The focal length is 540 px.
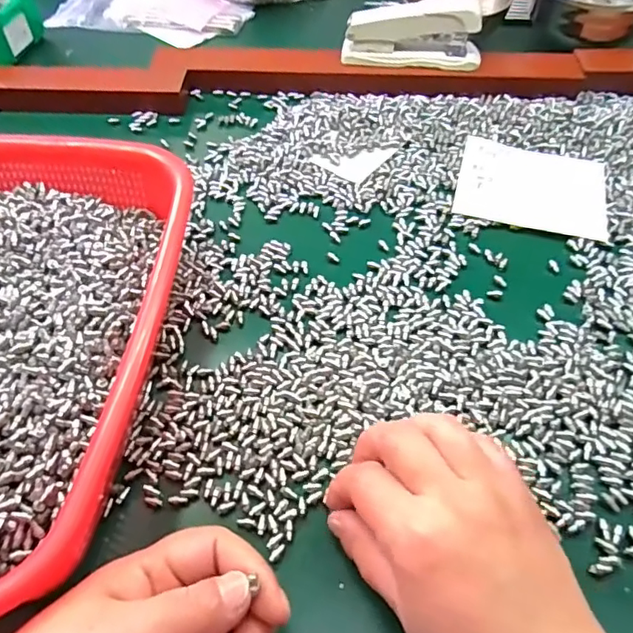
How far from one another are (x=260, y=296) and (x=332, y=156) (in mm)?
158

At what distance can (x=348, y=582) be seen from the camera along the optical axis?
0.27 metres

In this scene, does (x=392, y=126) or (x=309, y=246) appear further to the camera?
(x=392, y=126)

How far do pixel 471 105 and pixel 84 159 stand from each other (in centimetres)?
33.5

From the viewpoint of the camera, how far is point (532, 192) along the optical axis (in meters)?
0.43

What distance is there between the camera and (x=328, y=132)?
1.538 feet

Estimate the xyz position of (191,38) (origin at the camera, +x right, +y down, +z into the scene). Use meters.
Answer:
(-0.140, -0.310, 0.584)

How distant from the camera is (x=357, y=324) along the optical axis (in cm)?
35.7

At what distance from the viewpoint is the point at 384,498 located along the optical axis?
23.4 cm

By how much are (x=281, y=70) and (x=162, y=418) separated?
381mm

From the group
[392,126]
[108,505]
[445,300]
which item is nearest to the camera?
[108,505]

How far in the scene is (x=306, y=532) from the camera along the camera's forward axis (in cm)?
28.4

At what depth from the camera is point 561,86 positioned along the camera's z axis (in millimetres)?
504

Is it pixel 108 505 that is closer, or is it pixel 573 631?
pixel 573 631

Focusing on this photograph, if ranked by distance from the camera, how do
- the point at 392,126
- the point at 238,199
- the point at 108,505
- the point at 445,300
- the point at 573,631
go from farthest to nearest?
the point at 392,126 > the point at 238,199 > the point at 445,300 > the point at 108,505 > the point at 573,631

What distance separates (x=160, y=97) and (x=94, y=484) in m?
0.41

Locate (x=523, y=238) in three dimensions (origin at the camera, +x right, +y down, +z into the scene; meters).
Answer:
(0.152, -0.058, 0.408)

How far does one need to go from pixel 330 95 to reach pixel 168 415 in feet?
1.13

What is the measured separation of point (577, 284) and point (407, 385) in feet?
0.49

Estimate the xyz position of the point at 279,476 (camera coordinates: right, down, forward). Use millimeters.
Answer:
(-21, 87, 295)

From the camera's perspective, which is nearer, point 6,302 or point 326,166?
point 6,302

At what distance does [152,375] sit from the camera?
0.33 m

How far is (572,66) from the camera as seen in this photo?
50.5 centimetres
